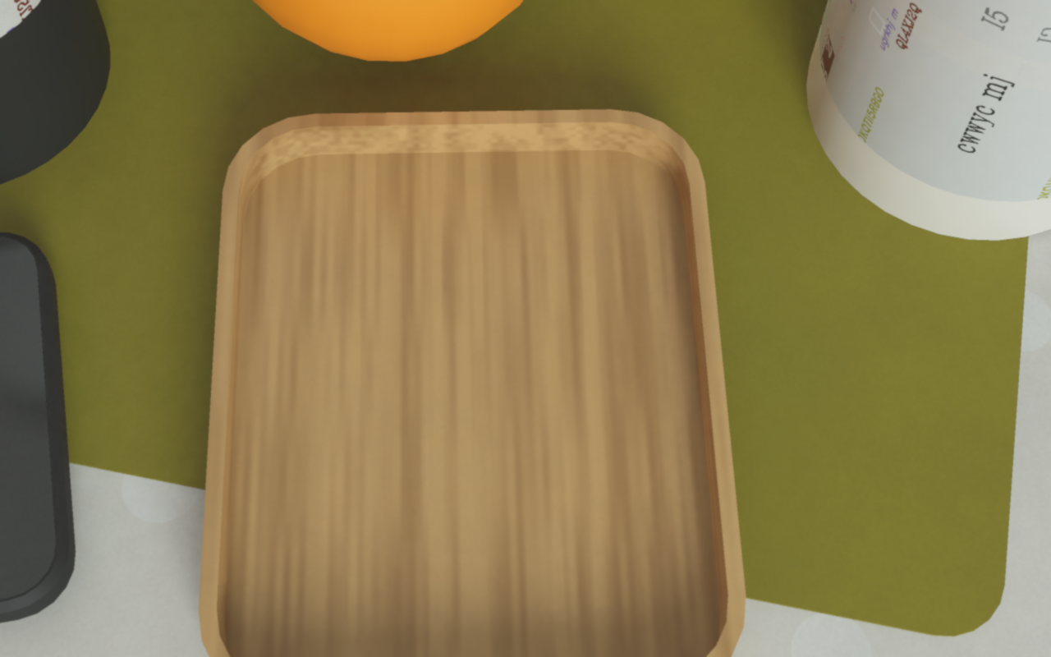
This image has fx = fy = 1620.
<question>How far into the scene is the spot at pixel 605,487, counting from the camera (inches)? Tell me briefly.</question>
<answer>The camera is 11.6 in from the spot at pixel 605,487.</answer>
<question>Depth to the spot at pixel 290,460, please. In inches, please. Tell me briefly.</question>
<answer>Depth: 11.6 in.</answer>
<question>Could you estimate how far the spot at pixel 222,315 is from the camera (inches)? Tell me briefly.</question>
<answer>Roughly 11.7 in from the viewpoint.</answer>
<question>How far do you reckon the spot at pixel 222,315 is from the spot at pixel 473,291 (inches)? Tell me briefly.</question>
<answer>That's roughly 1.9 in.</answer>
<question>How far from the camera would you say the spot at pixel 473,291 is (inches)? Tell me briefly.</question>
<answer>I'd say 12.3 in.</answer>
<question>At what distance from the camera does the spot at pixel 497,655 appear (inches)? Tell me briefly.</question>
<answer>11.0 in.</answer>
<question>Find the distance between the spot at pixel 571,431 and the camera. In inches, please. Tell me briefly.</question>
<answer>11.8 in from the camera.</answer>
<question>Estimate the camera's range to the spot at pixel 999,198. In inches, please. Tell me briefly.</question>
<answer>12.2 in.</answer>
